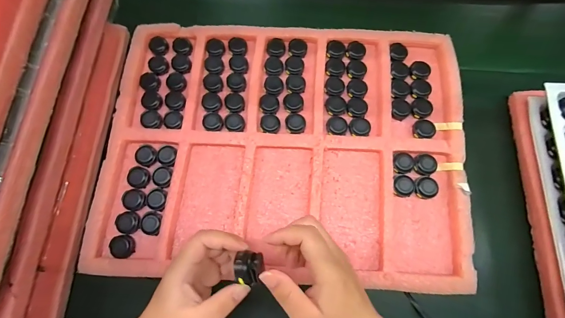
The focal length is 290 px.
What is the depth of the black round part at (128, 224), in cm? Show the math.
Endpoints: (114, 222), (139, 222)
Physical span ≈ 3.3 cm
Apparent span = 139 − 114 = 25 px
Distance = focal length × physical span ÷ apparent span = 290 × 3.3 ÷ 25 = 38.3 cm
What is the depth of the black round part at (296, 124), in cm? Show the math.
Endpoints: (285, 123), (306, 123)
Physical span ≈ 3.0 cm
Apparent span = 306 − 285 = 21 px
Distance = focal length × physical span ÷ apparent span = 290 × 3.0 ÷ 21 = 41.4 cm
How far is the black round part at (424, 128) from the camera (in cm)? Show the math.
Endpoints: (412, 128), (436, 129)
Physical span ≈ 3.4 cm
Apparent span = √((436 − 412)² + (129 − 128)²) = 24 px
Distance = focal length × physical span ÷ apparent span = 290 × 3.4 ÷ 24 = 41.1 cm
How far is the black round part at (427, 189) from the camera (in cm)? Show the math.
Endpoints: (415, 187), (438, 187)
Physical span ≈ 3.2 cm
Apparent span = 438 − 415 = 23 px
Distance = focal length × physical span ÷ apparent span = 290 × 3.2 ÷ 23 = 40.3 cm
